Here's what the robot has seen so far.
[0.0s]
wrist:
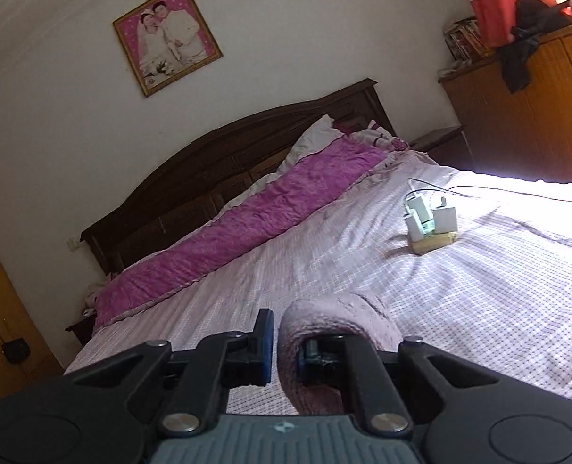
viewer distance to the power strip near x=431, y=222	75 cm.
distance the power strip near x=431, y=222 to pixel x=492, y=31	146 cm.
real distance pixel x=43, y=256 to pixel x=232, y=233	170 cm.
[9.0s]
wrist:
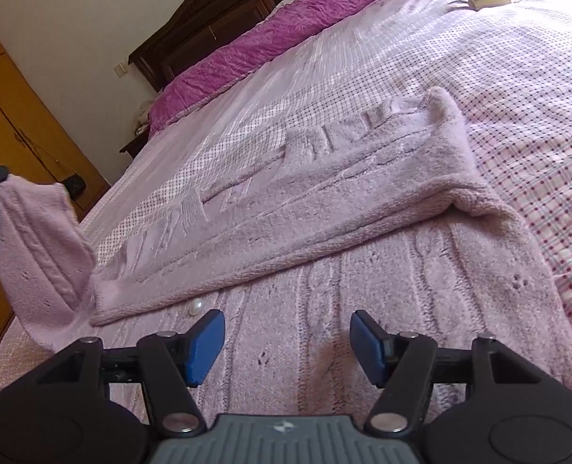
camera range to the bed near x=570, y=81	21 cm.
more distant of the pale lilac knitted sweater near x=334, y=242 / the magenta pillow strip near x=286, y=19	The magenta pillow strip.
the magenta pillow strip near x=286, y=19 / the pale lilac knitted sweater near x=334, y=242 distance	151 cm.
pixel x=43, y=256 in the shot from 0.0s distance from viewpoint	220 cm.
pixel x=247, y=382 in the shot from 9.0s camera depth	19 cm.
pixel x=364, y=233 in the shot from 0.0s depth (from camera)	98 cm.
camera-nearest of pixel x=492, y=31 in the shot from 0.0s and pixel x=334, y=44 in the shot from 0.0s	Pixel x=492, y=31 in the shot from 0.0s.
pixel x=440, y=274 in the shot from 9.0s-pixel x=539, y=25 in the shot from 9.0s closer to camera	Pixel x=440, y=274 in the shot from 9.0s.
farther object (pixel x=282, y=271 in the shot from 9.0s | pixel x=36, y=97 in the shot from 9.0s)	Pixel x=36, y=97 in the shot from 9.0s.
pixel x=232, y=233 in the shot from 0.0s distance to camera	159 cm.
